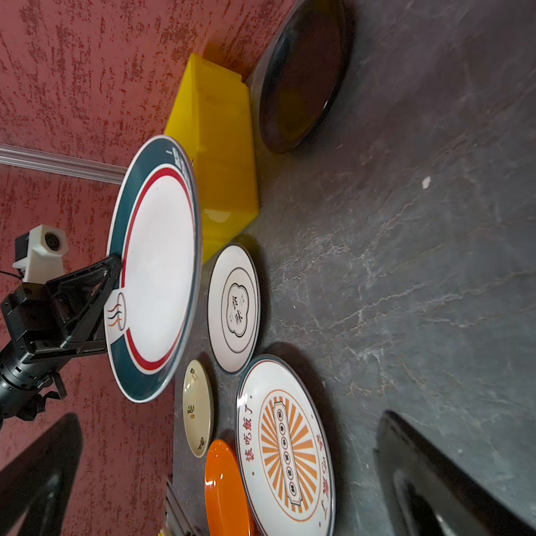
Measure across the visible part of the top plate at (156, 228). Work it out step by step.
Actual size ~ 17.1 cm
Edge pixels: (146, 401), (161, 136)
Apparent size = sqrt((161 - 146)**2 + (401 - 136)**2) = 265 px
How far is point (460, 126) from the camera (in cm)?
19.2
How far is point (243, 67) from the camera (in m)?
0.510
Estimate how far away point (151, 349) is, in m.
0.224
